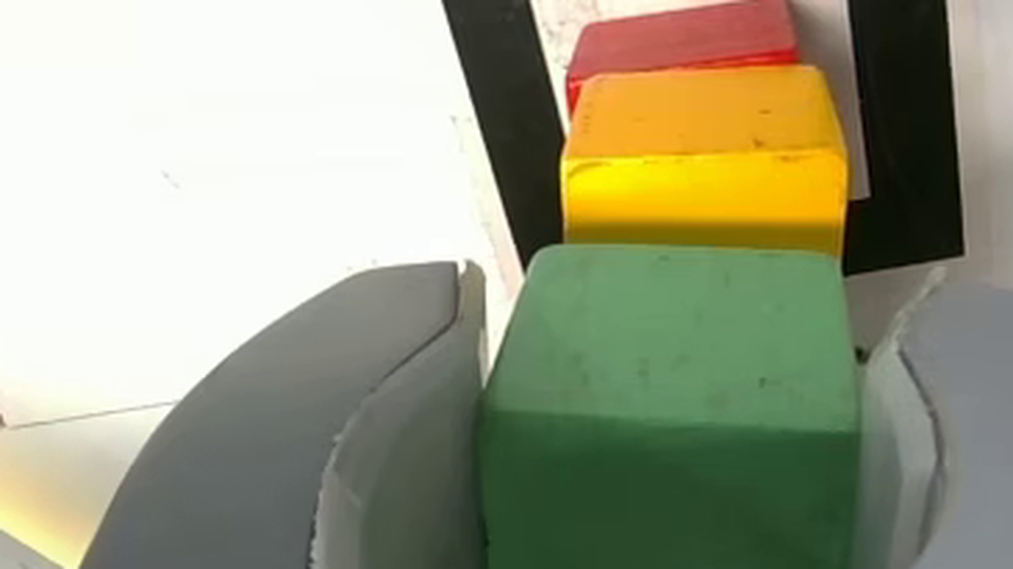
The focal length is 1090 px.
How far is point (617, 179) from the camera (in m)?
0.156
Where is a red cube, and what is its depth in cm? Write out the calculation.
Pixel: (750, 31)
Opposite edges: (569, 70), (791, 21)
Span in the image = sqrt((791 - 569)^2 + (70 - 21)^2) = 227 px
True span ≈ 4.2 cm
Distance = focal length * true span / span in the image = 1090 * 4.2 / 227 = 20.2 cm
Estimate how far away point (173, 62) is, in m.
0.243
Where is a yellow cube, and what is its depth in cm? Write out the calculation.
Pixel: (720, 156)
Opposite edges: (565, 149), (845, 162)
Span in the image = sqrt((845 - 565)^2 + (162 - 149)^2) = 280 px
True span ≈ 3.9 cm
Distance = focal length * true span / span in the image = 1090 * 3.9 / 280 = 15.2 cm
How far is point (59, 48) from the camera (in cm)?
24.6
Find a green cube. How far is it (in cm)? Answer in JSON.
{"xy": [745, 462], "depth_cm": 10.8}
